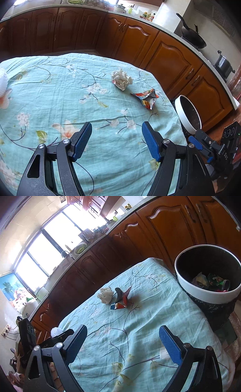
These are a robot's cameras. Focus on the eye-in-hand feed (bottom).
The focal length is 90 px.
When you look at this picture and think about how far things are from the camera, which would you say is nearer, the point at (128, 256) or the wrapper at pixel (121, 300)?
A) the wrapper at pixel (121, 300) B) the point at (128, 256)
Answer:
A) the wrapper at pixel (121, 300)
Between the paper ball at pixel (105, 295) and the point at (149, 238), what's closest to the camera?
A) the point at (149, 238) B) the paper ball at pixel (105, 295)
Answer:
B) the paper ball at pixel (105, 295)
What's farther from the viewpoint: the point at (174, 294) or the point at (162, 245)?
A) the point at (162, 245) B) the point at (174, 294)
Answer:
A) the point at (162, 245)
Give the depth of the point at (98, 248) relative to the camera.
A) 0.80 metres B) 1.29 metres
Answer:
B) 1.29 metres
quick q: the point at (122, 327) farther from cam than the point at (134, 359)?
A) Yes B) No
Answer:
A) Yes
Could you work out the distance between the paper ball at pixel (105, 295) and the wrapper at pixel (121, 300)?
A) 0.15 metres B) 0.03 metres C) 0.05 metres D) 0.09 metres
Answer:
D) 0.09 metres
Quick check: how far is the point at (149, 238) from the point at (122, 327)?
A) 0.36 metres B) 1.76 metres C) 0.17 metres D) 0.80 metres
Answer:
D) 0.80 metres
